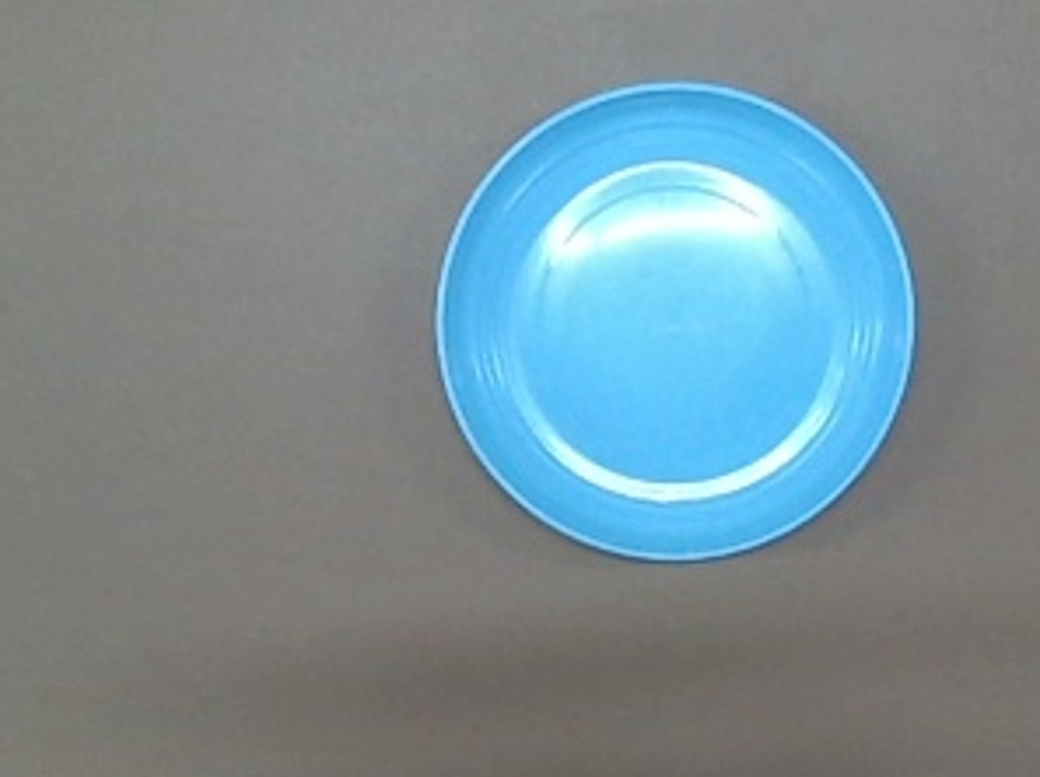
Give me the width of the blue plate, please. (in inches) 7.7
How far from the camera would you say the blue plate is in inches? 22.9
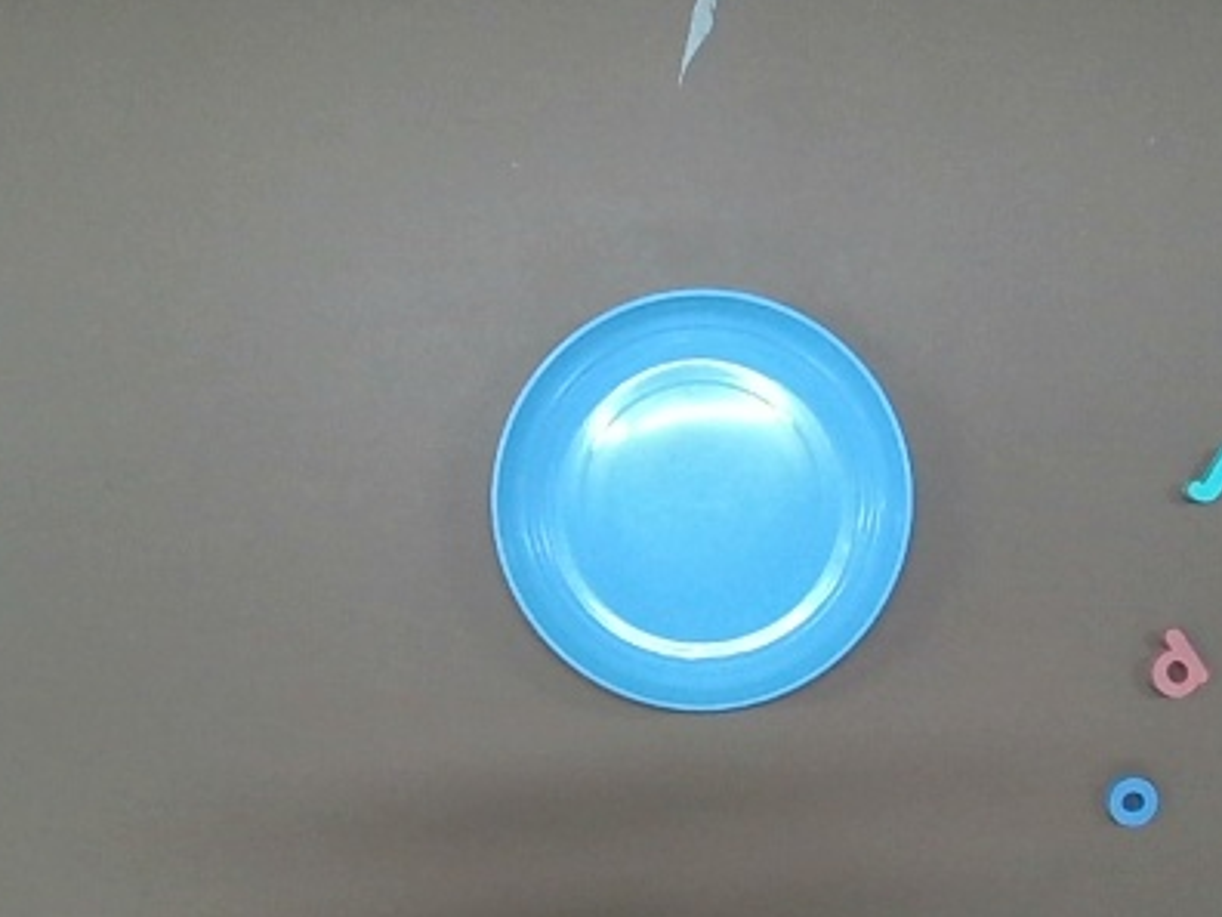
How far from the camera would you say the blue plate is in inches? 22.9
